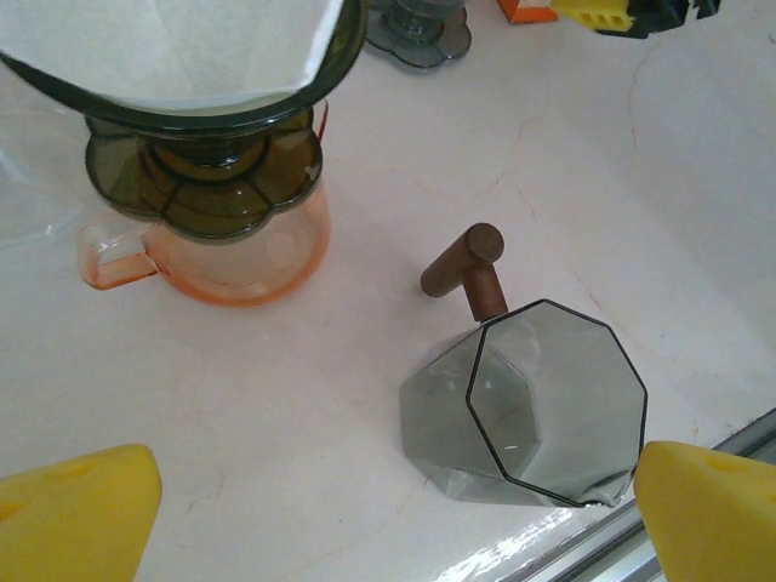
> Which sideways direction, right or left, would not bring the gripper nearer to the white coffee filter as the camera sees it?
right
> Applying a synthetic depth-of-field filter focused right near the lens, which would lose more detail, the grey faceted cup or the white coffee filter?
the grey faceted cup
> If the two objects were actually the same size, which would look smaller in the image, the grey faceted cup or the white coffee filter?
the grey faceted cup
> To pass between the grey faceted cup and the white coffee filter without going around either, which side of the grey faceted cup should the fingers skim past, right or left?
left
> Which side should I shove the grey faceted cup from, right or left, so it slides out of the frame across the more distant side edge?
right
